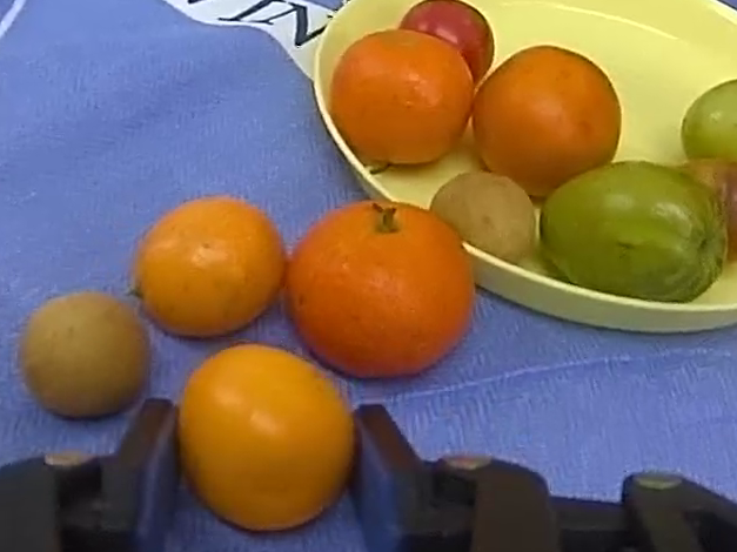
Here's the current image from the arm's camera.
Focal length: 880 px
If the tan round fruit at pixel (84, 354) slid into the deep-orange mandarin at pixel (381, 287), which way would the deep-orange mandarin at pixel (381, 287) get knocked from the camera's view, right or left?
Answer:
Right
Suppose the image were accidentally flipped horizontally. Would the deep-orange mandarin at pixel (381, 287) then show up to the left or right of the tan round fruit at pixel (84, 354)?
Answer:
Left
